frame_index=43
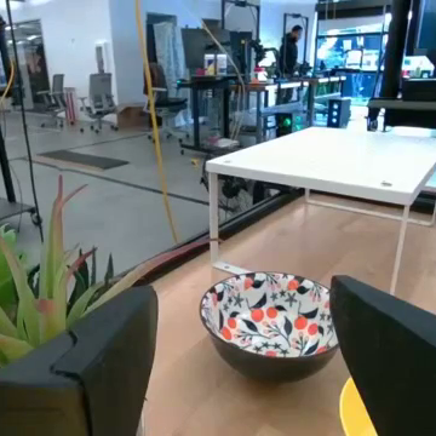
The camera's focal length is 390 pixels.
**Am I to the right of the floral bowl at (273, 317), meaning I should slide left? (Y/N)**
N

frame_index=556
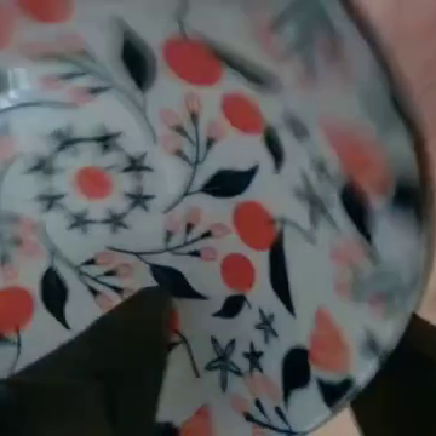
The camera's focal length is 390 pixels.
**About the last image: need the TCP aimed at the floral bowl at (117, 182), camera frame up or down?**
up

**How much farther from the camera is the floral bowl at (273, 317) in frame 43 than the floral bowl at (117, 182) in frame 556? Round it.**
11 in

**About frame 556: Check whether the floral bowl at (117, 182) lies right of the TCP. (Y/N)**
N

